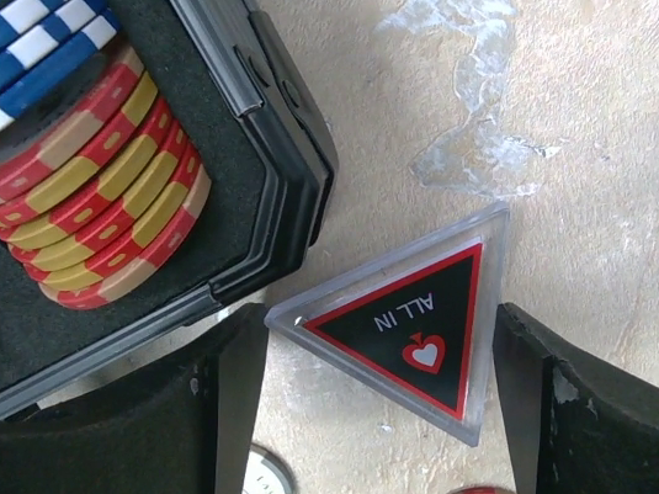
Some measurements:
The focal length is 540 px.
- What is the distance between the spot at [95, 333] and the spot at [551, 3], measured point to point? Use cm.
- about 12.4 centimetres
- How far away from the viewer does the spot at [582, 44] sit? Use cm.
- about 12.6 centimetres
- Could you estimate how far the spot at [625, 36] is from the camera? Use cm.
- about 12.4 centimetres
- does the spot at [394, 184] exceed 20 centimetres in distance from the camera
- no
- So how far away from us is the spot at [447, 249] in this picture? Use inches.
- about 5.5 inches
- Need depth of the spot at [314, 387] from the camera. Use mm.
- about 162 millimetres
